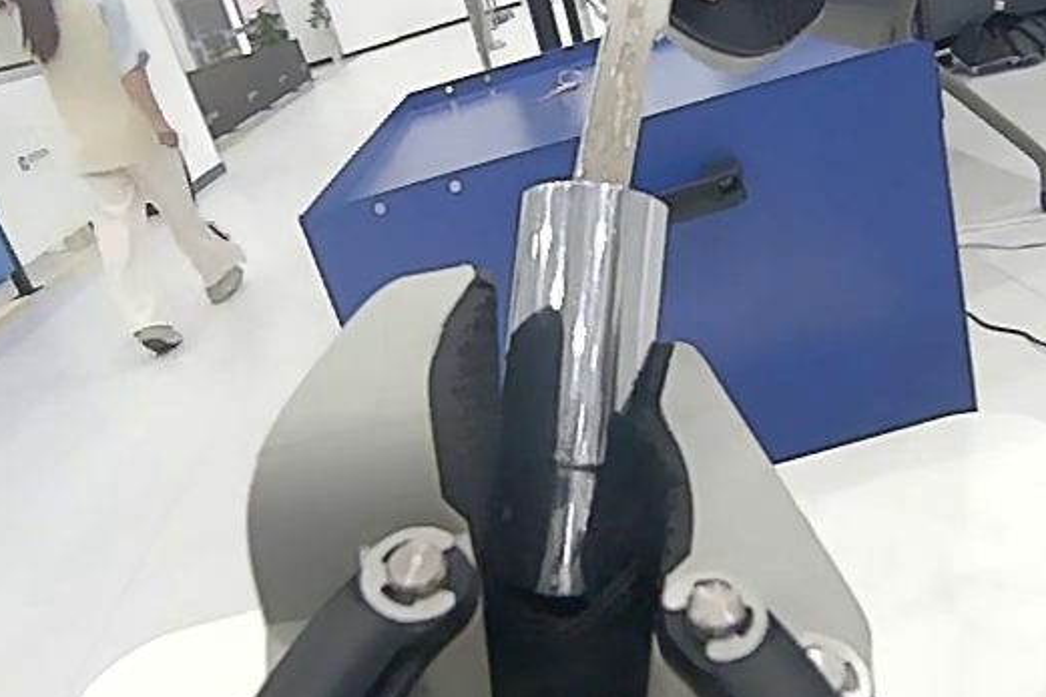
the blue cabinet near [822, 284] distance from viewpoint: 61.8 centimeters
